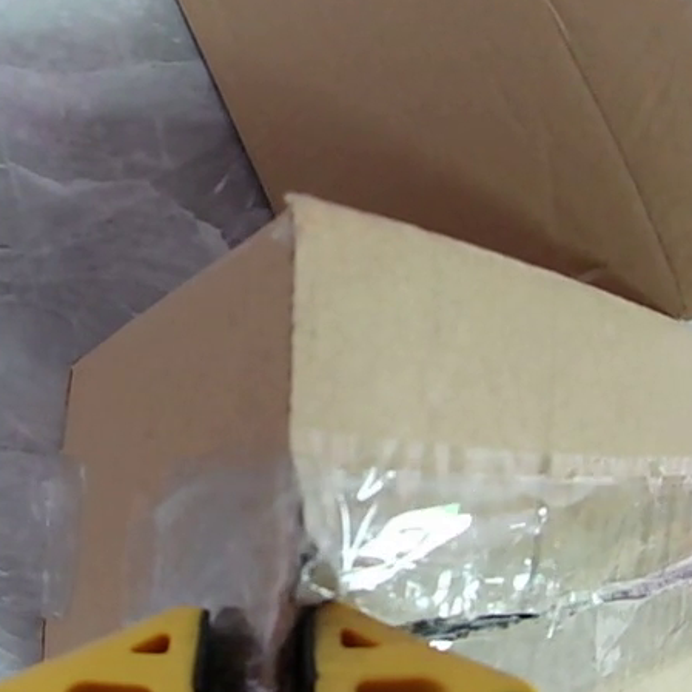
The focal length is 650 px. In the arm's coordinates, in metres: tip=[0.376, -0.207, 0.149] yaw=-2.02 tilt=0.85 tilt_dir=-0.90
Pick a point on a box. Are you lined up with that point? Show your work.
Box: pixel (480, 435)
Spot straight below the gripper: (82, 537)
Offset right in the picture ≈ 0.028 m
Offset up in the picture ≈ 0.029 m
Picture right, in the arm's axes = (cos(yaw), sin(yaw)) = (cos(-2.02), sin(-2.02)) = (-0.434, -0.901)
Picture up, in the arm's axes = (-sin(yaw), cos(yaw)) = (0.901, -0.434)
Move = offset right × picture right + offset up × picture up = 0.028 × (-0.434, -0.901) + 0.029 × (0.901, -0.434) = (0.014, -0.038) m
Goal = tip + move = (0.376, -0.207) + (0.014, -0.038) = (0.390, -0.245) m
Length of the move = √(0.014² + (-0.038)²) = 0.040 m
Lined up (within 0.02 m)? 0.040 ≥ 0.02, so no
